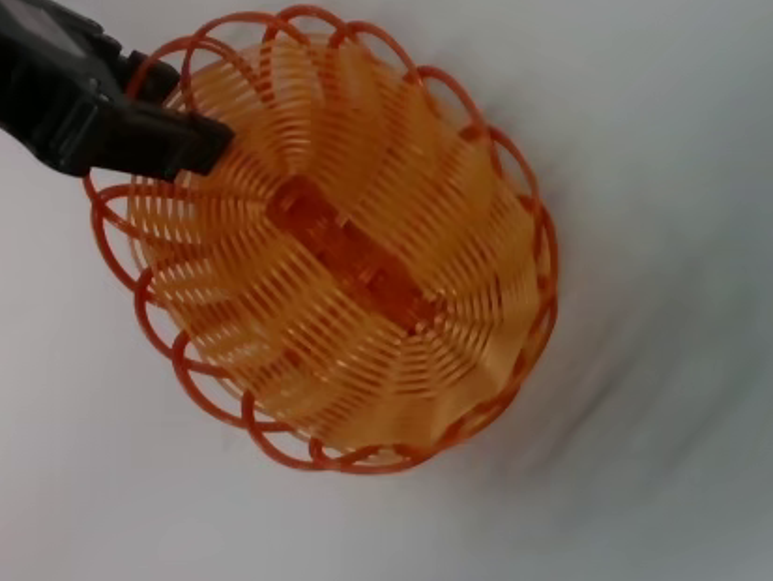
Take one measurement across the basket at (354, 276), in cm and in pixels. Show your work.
Actual size ≈ 15.6 cm
Edges: (184, 38), (470, 434)
Size in pixels = √((470 - 184)² + (434 - 38)²) = 488 px
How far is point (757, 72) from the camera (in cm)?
34.7
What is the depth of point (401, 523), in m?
0.360
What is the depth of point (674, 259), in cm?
34.9
